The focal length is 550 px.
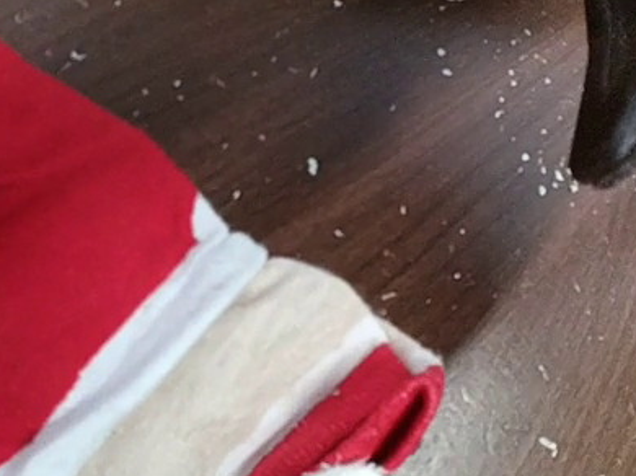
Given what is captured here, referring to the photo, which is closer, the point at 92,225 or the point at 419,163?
the point at 92,225

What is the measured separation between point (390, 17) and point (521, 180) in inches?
2.91

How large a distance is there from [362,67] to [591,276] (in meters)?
0.105

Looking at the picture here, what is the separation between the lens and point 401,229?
0.147 metres

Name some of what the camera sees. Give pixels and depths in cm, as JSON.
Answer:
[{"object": "white-grey cuff", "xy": [191, 401], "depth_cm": 9.4}]

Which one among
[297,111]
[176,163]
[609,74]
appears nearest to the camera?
[609,74]

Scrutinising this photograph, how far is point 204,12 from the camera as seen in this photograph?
0.502ft

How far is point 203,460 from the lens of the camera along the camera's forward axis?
0.091 m

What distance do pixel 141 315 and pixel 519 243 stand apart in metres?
0.118

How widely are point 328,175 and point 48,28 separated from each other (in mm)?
87

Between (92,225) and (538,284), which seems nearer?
(92,225)

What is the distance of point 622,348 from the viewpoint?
169 mm

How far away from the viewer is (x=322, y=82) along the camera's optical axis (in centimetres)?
15.9

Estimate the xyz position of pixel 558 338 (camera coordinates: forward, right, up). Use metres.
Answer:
(0.157, 0.075, -0.030)

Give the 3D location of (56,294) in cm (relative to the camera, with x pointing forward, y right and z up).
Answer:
(9.3, -4.8, -1.0)

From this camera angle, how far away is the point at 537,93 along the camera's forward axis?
0.683ft

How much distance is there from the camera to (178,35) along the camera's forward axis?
0.476 feet

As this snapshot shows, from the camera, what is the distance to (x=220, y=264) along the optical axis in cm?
11.0
